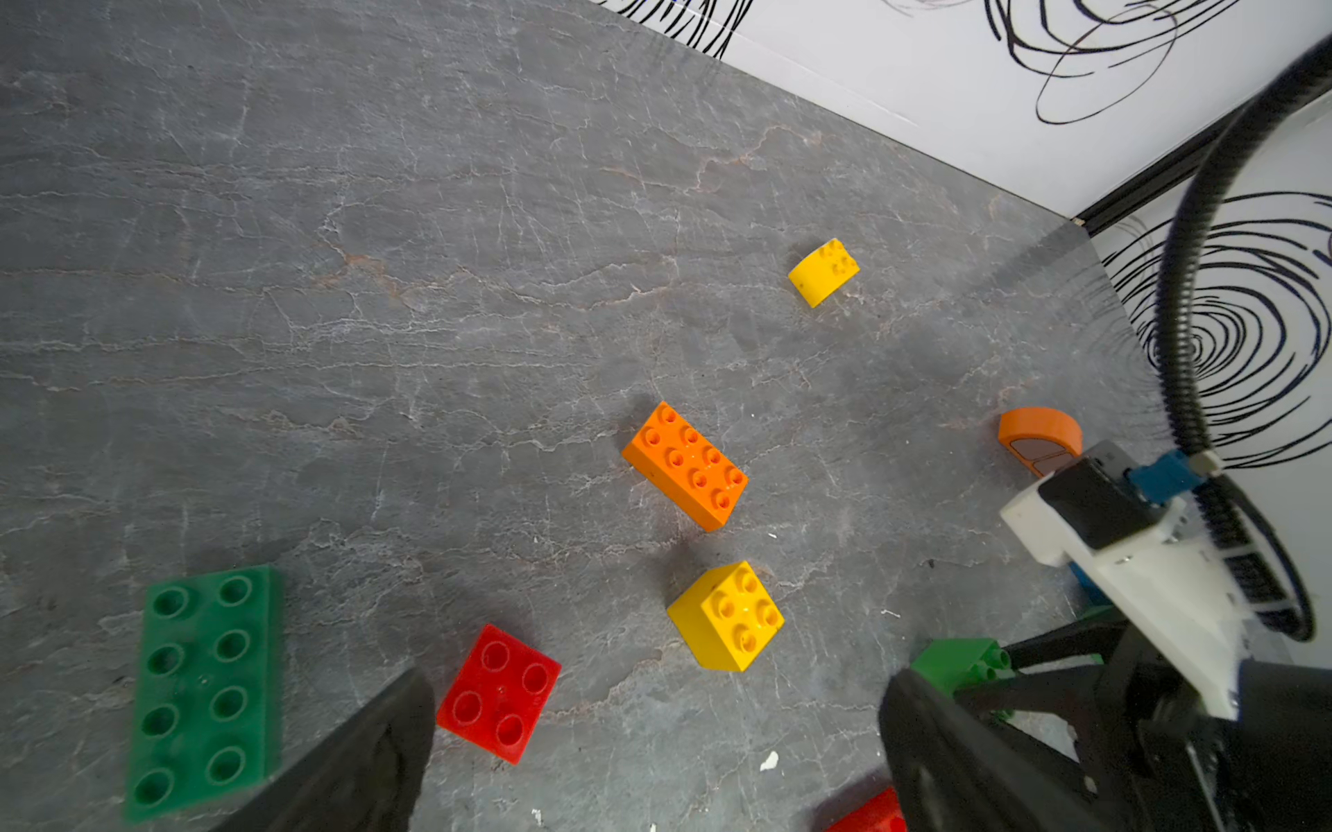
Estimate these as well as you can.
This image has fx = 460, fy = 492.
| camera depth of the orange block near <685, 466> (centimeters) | 24.2 |
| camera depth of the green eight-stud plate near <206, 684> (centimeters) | 14.5 |
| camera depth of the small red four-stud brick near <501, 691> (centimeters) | 15.8 |
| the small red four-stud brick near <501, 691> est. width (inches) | 1.2 |
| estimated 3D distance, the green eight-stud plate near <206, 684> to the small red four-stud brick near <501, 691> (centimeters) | 8.9 |
